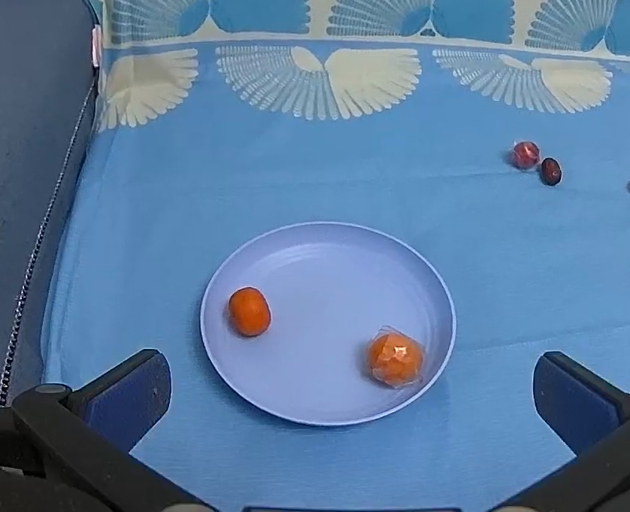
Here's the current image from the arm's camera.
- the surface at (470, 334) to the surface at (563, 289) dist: 111 millimetres
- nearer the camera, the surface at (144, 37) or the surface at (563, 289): the surface at (563, 289)
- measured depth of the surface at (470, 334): 450 millimetres
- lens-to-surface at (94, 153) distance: 602 millimetres
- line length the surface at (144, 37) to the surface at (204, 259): 362 millimetres
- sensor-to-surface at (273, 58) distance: 719 millimetres
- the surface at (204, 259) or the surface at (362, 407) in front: the surface at (362, 407)
